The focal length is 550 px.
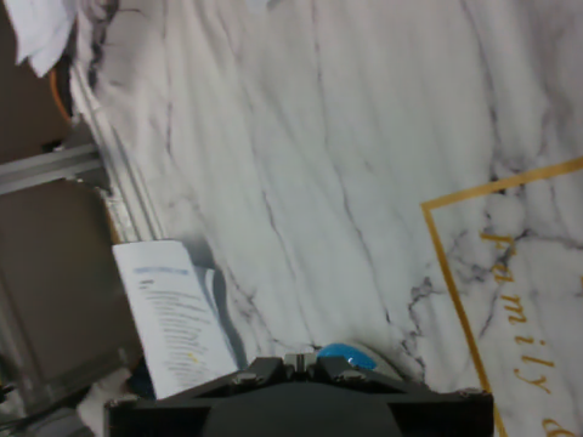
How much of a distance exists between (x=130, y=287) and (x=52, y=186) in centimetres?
128.2

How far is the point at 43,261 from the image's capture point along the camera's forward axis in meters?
1.816

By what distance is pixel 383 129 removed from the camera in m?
0.320

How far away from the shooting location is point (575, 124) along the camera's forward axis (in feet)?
0.784

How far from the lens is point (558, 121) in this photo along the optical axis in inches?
9.60

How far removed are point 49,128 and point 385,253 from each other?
1.664m

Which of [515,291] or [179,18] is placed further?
[179,18]

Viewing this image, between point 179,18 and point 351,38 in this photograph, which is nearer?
point 351,38

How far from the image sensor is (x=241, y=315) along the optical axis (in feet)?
1.715

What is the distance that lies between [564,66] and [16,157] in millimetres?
1751

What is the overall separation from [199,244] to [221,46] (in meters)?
0.204

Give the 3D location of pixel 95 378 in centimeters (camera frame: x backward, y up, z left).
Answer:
(-195.5, -55.8, 68.4)

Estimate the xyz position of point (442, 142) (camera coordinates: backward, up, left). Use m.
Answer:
(-0.293, 0.041, -0.081)

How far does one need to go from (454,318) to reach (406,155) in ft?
0.336

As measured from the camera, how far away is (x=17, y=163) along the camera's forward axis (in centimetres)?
59.5

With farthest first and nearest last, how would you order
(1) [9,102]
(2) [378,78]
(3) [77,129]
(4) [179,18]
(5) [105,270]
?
(5) [105,270]
(1) [9,102]
(3) [77,129]
(4) [179,18]
(2) [378,78]

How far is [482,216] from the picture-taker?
0.950 ft

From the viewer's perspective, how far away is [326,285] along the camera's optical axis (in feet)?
1.349

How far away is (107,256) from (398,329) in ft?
5.693

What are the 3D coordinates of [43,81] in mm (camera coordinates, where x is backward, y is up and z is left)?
(-1757, 430, 780)

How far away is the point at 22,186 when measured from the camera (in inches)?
23.52

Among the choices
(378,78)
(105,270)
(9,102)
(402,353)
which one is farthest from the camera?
(105,270)

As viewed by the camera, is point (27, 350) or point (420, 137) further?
point (27, 350)
